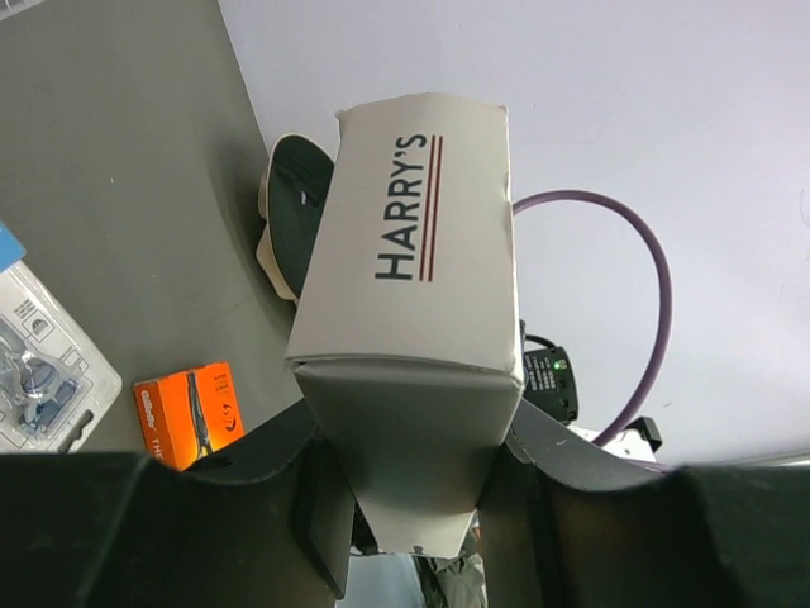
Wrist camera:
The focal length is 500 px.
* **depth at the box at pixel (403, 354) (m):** 0.070
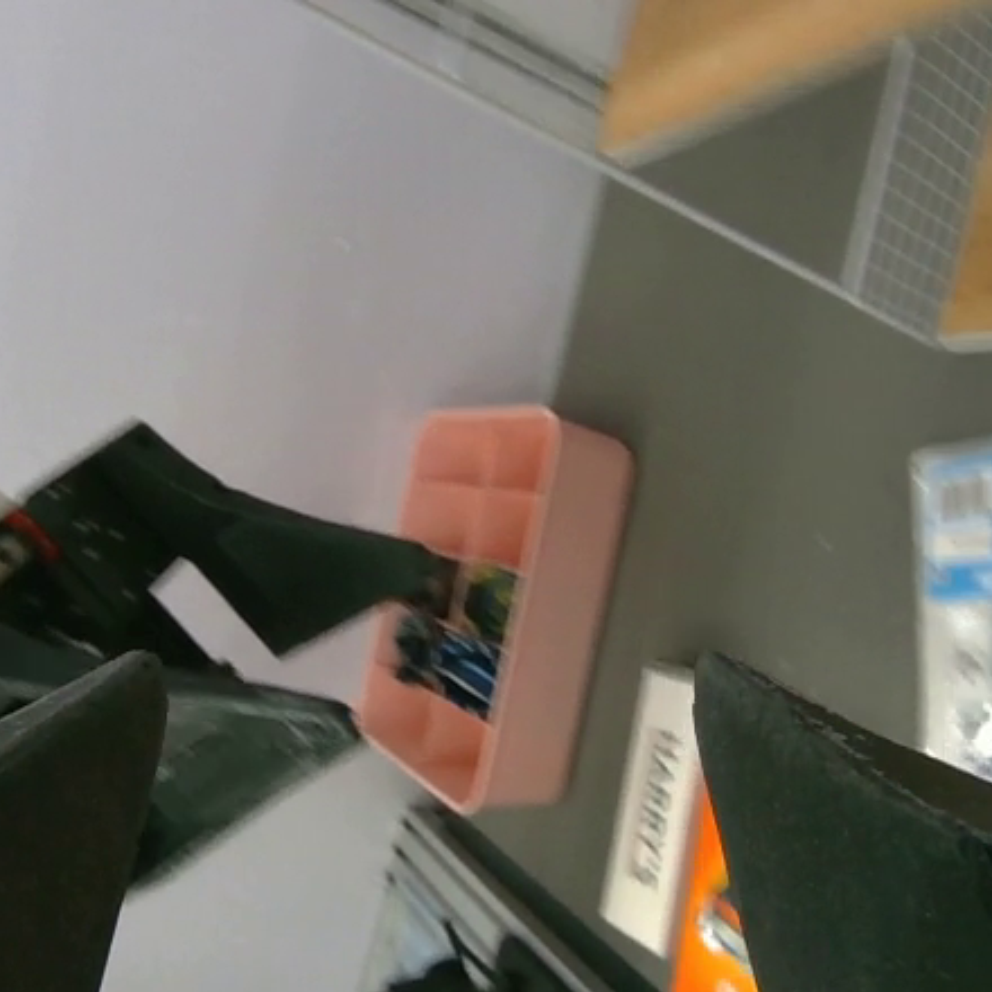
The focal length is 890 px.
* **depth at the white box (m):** 0.548
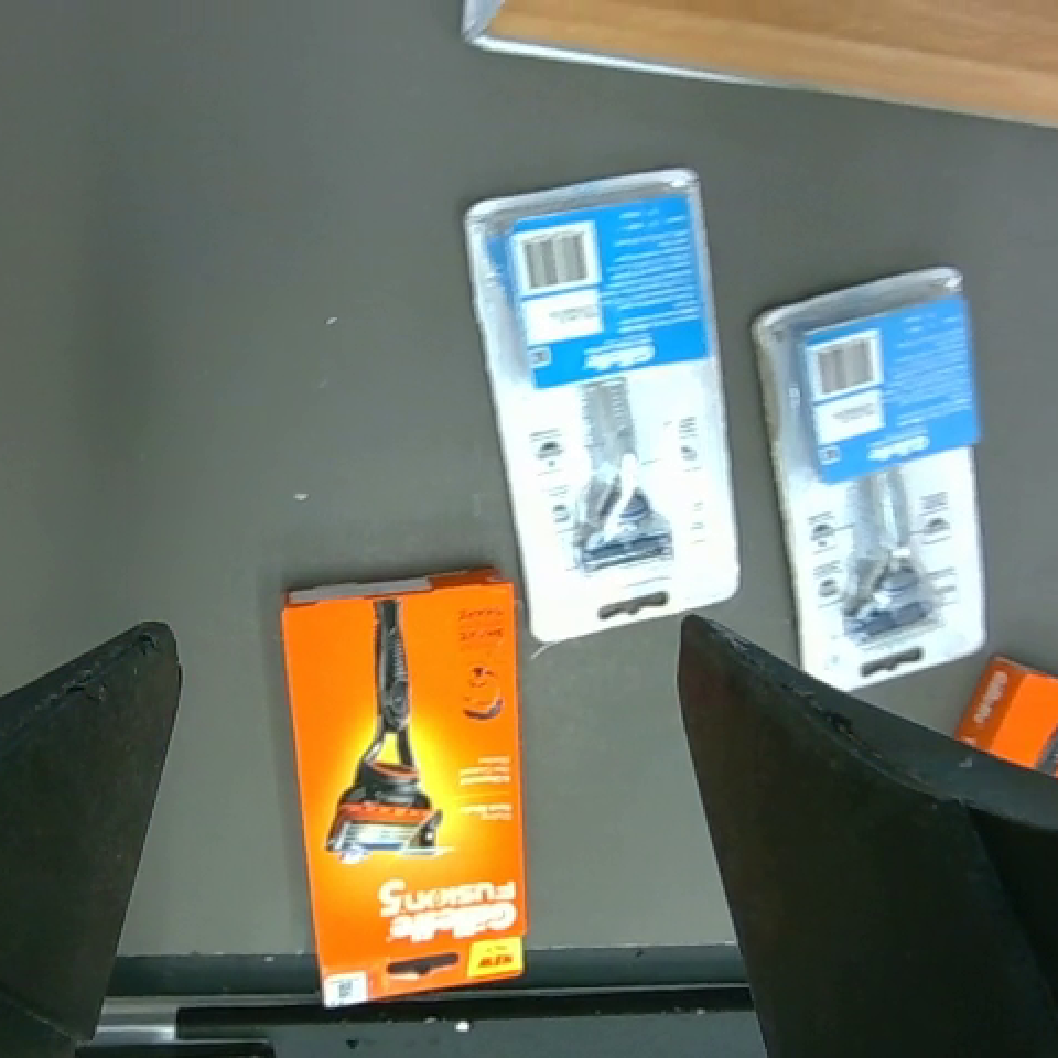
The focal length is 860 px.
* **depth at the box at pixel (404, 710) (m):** 0.378
